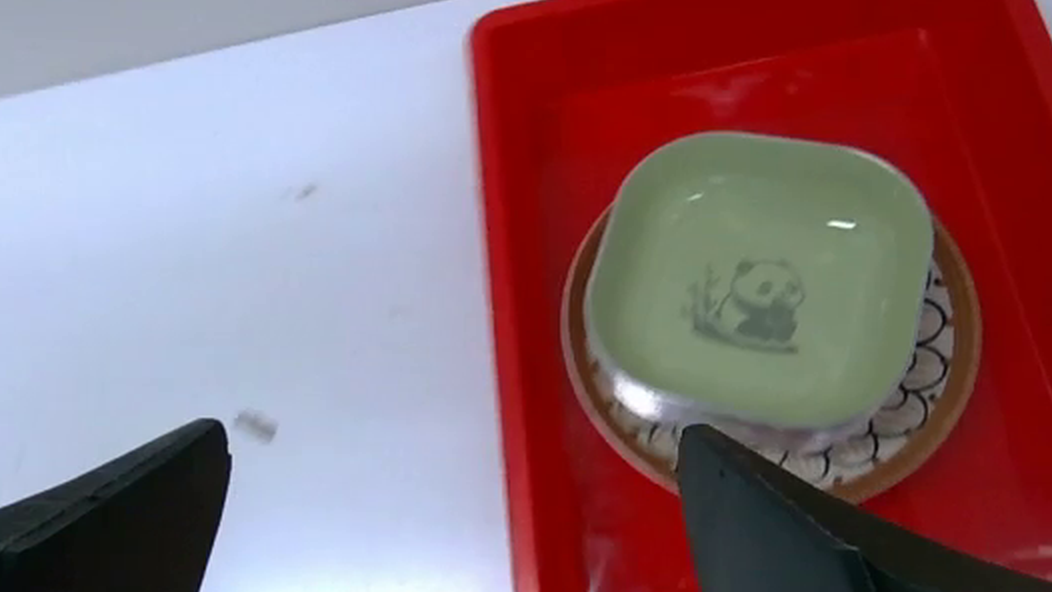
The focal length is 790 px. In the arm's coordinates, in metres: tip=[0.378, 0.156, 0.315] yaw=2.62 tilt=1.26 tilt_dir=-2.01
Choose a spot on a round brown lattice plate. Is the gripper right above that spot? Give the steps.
Round brown lattice plate: at (919, 391)
Spot straight below the gripper: (613, 579)
Error right in the image ≈ 0.157 m
Error up in the image ≈ 0.084 m
Image right, in the arm's axes = (cos(yaw), sin(yaw)) = (cos(2.62), sin(2.62)) = (-0.867, 0.498)
Image up, in the arm's axes = (-sin(yaw), cos(yaw)) = (-0.498, -0.867)
Move = error right * image right + error up * image up = 0.157 * (-0.867, 0.498) + 0.084 * (-0.498, -0.867) = (-0.178, 0.005) m
Target = tip + move = (0.378, 0.156) + (-0.178, 0.005) = (0.200, 0.161) m
Length of the move = sqrt((-0.178)^2 + 0.005^2) = 0.178 m
Lined up (within 0.02 m)? 0.178 >= 0.02, so no
